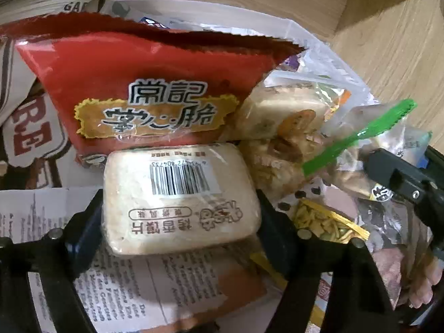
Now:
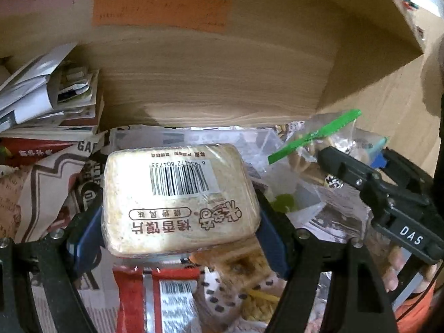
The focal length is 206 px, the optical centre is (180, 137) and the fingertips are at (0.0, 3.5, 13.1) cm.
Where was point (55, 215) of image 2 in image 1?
[25, 95]
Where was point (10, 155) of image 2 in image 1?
out of view
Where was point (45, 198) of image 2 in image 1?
[17, 75]
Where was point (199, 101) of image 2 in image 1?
out of view
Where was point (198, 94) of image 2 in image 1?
out of view
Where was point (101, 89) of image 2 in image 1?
out of view
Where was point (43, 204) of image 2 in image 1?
[14, 84]
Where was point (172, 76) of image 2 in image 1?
out of view
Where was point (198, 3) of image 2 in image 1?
out of view
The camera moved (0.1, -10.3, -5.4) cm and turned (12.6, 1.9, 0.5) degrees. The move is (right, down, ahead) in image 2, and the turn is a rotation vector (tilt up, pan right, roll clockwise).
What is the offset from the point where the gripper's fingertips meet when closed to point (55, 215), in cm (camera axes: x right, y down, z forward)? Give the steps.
In image 1: (25, 95)
Lens distortion: too large to triangulate
Depth ~ 20.9 cm
Right of the camera ~ -15.6 cm
Down from the camera ~ 9.8 cm
From the fingertips = (right, down, depth) - fingertips = (-15.6, 9.8, 20.9) - (0.0, 3.5, 13.1) = (-15.6, 6.3, 7.8) cm
Is that point where the fingertips would close? no
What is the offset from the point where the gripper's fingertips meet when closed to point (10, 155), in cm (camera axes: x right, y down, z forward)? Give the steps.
In image 1: out of view, so can't triangulate
Depth ~ 21.4 cm
Right of the camera ~ -23.9 cm
Down from the camera ~ 2.5 cm
From the fingertips = (right, down, depth) - fingertips = (-23.9, 2.5, 21.4) - (0.0, 3.5, 13.1) = (-23.9, -1.0, 8.3) cm
Is that point where the fingertips would close? no
